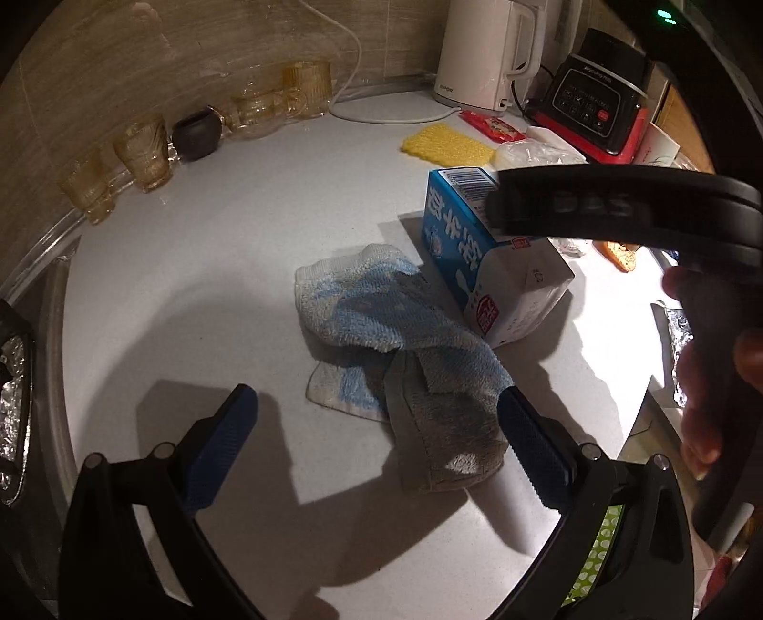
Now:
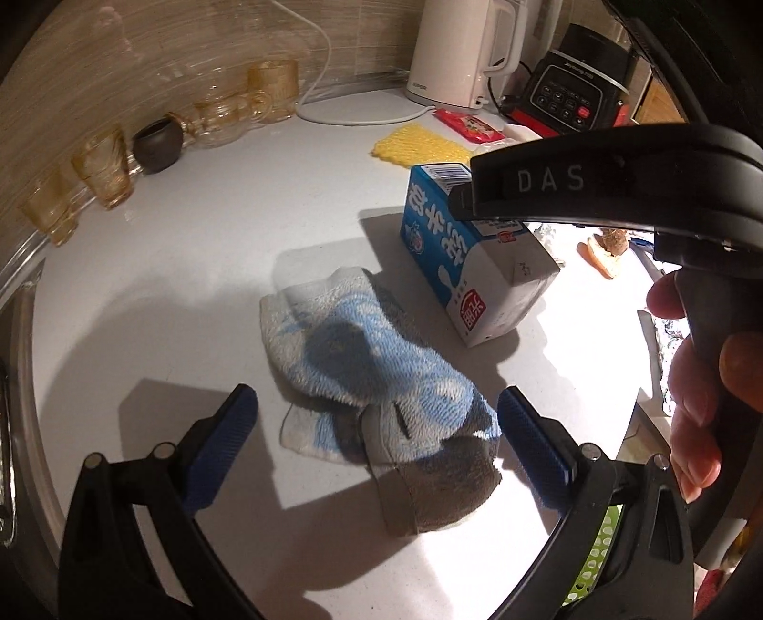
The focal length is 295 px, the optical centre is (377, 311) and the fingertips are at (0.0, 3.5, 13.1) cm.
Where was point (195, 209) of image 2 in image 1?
[234, 193]
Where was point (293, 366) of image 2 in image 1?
[324, 322]
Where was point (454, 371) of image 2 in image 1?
[470, 330]
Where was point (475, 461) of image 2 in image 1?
[488, 414]
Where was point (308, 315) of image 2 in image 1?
[340, 283]
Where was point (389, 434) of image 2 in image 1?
[409, 387]
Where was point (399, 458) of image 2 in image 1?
[417, 410]
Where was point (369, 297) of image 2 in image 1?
[396, 267]
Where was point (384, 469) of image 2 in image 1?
[402, 422]
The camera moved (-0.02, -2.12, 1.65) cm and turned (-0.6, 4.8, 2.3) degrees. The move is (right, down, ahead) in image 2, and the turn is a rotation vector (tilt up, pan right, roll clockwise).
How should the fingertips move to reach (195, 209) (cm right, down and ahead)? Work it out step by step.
In image 1: (234, 193)
Lens distortion: noticeable, but triangulation still works here
Without the rotation = (234, 193) rotated by (0.6, -4.8, -2.3) degrees = (196, 190)
Shift in y = 190 - 209 = -19 px
Pixels from centre = 190 - 311 = -121 px
Depth = (focal length · move down - pixels from centre · move ahead) / shift = (295 · (-2.12) - (-121) · 1.65) / (-19) = (-625.4 - (-199.65)) / (-19) = -425.75 / (-19) = 22.4 cm
Right of the camera ≈ -16.8 cm
Down from the camera ≈ -9.5 cm
From the fingertips = (right, down, depth) - fingertips = (-16.8, -9.5, 22.4) - (0.0, 3.5, 13.1) = (-16.8, -13.0, 9.3) cm
Would the fingertips close on that exact spot? no
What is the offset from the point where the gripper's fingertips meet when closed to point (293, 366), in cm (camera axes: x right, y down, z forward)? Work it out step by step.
In image 1: (324, 322)
Lens distortion: too large to triangulate
Estimated depth ≈ 13.9 cm
Right of the camera ≈ -4.1 cm
Down from the camera ≈ 2.7 cm
From the fingertips = (right, down, depth) - fingertips = (-4.1, 2.7, 13.9) - (0.0, 3.5, 13.1) = (-4.1, -0.8, 0.8) cm
Would the fingertips close on that exact spot? maybe
